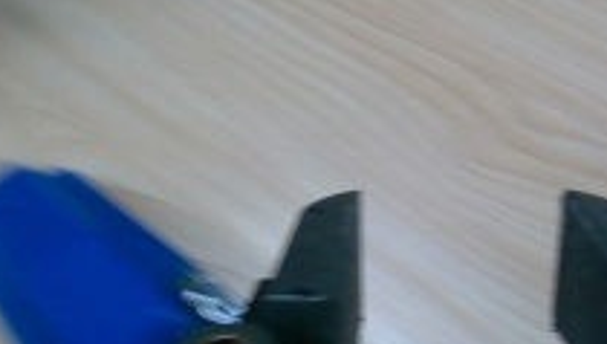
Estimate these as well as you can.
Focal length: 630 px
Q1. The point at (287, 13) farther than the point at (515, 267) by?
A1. 116 millimetres

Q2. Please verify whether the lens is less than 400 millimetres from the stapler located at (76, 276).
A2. yes

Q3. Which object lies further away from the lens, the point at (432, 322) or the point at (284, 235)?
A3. the point at (284, 235)

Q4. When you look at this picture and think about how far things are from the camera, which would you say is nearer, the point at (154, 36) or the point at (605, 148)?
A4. the point at (605, 148)

